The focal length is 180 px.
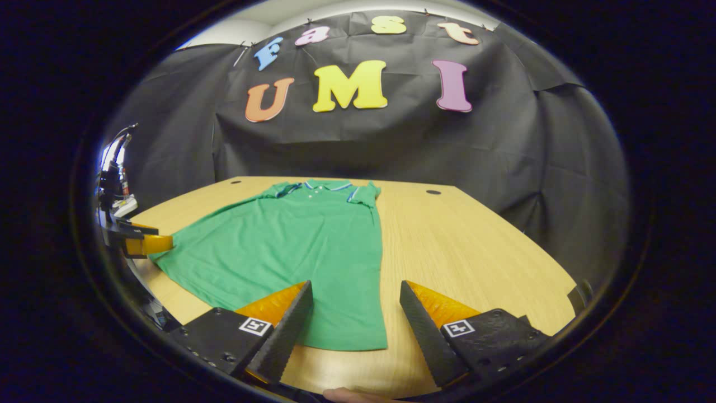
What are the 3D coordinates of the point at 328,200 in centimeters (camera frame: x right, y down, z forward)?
(-8.4, -2.0, 47.9)

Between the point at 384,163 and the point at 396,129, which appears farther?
the point at 384,163

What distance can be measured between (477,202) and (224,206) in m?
0.758

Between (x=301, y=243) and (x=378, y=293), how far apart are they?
0.511 feet

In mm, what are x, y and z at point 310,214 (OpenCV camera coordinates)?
(-108, 20, 386)

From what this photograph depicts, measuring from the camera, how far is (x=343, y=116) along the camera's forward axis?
690 mm

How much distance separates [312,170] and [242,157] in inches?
18.67

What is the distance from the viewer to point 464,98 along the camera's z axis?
513mm

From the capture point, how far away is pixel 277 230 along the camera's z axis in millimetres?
310

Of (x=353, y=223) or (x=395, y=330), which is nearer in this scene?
(x=395, y=330)

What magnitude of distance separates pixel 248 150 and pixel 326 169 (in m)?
0.507

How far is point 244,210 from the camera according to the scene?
385 millimetres

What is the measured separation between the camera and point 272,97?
2.314 ft

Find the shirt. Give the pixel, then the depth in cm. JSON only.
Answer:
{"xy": [296, 246], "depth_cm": 26.6}

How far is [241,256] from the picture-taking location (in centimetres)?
22.1

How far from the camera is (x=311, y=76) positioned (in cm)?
64.3

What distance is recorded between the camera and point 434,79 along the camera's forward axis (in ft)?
1.708

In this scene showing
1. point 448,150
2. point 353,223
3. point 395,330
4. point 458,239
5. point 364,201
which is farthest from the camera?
point 448,150
